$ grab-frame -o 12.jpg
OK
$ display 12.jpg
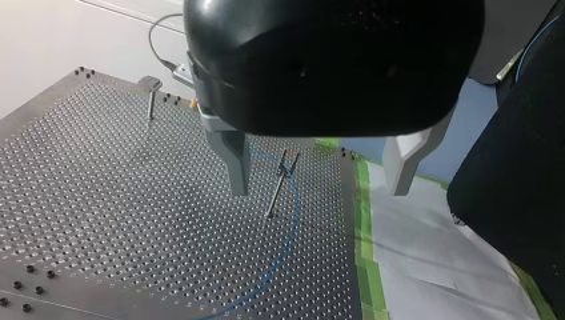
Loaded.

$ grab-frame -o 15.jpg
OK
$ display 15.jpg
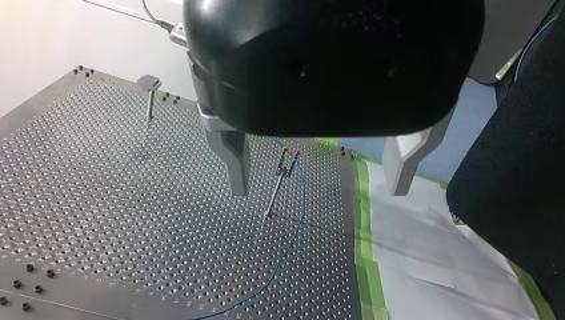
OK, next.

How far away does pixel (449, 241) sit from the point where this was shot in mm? 1014 mm
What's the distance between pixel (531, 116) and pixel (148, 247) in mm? 901 mm
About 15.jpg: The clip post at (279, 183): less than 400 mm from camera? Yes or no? no
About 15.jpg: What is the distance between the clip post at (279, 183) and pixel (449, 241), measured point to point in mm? 487 mm
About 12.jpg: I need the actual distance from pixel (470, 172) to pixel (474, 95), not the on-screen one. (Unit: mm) 532 mm
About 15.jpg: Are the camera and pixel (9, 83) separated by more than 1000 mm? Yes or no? yes
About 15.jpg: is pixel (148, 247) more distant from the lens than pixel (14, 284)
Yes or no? yes
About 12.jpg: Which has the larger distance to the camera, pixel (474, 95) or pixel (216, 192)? pixel (474, 95)
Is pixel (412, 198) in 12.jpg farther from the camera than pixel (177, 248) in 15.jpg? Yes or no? yes
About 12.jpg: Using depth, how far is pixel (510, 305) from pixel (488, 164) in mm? 357 mm
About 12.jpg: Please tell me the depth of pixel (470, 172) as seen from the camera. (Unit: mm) 1097 mm
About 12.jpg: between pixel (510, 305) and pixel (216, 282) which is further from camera pixel (510, 305)
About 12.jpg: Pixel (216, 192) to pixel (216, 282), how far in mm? 235 mm
